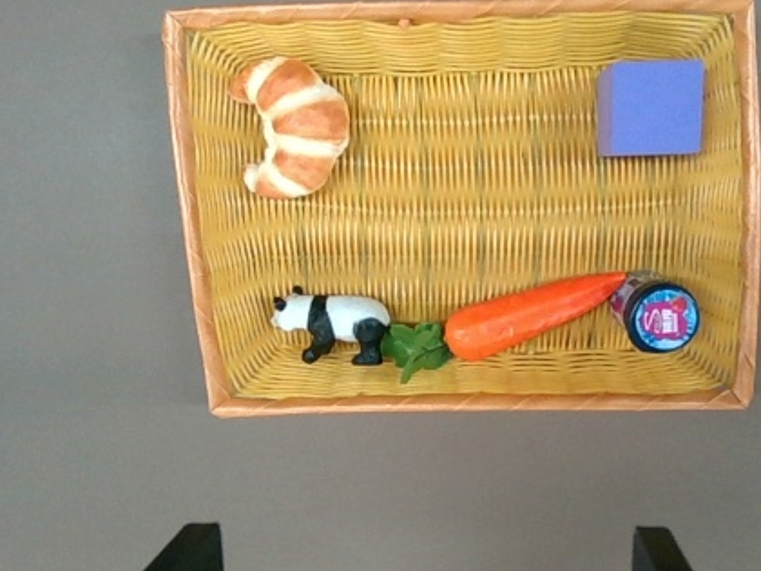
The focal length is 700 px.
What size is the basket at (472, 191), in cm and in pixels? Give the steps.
Physical span ≈ 39.4 cm
Opposite edges: (182, 211), (758, 199)
Span in the image = √((758 − 182)² + (211 − 199)²) = 576 px
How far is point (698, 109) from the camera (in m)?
0.464
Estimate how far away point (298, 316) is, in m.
0.527
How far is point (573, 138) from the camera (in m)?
0.530
